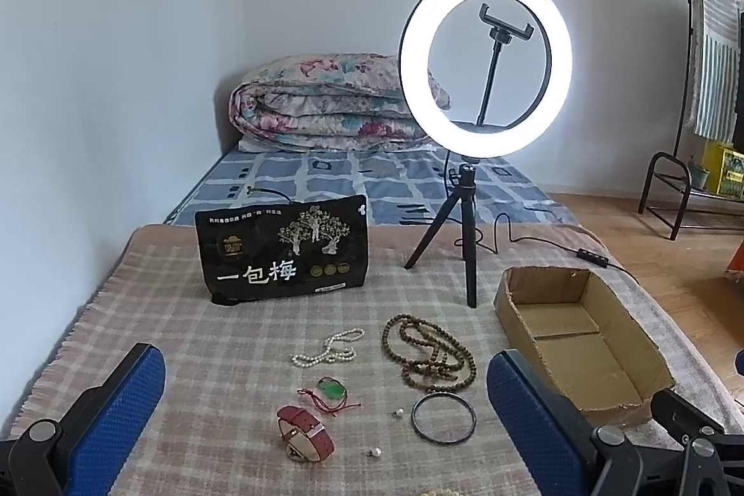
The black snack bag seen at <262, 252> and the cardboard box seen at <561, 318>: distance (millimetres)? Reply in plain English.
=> From the black snack bag seen at <262, 252> to the cardboard box seen at <561, 318> it is 453 millimetres.
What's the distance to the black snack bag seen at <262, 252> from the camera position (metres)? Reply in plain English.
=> The camera is separated from the black snack bag seen at <262, 252> by 0.542 metres.
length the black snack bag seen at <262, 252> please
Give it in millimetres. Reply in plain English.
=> The longest side of the black snack bag seen at <262, 252> is approximately 238 millimetres.
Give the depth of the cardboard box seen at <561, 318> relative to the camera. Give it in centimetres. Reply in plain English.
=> The camera is separated from the cardboard box seen at <561, 318> by 49.4 centimetres.
